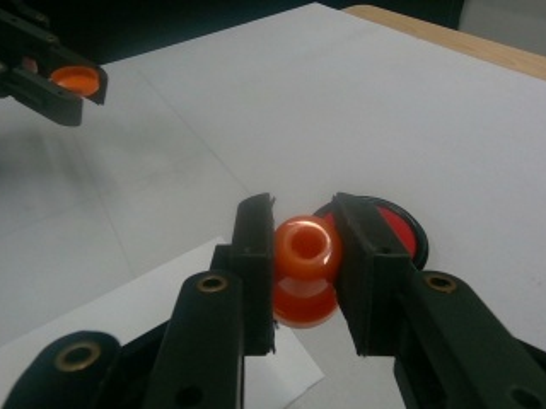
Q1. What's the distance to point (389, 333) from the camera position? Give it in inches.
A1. About 3.0 in.

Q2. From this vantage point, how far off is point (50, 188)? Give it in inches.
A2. Point (50, 188) sits about 11.2 in away.

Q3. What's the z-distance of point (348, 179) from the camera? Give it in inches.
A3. I'd estimate 10.4 in.

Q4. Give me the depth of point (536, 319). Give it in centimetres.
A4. Depth: 18.0 cm.

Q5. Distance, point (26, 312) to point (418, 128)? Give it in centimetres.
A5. Straight line: 30.2 cm.

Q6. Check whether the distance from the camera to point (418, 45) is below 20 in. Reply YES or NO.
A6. YES

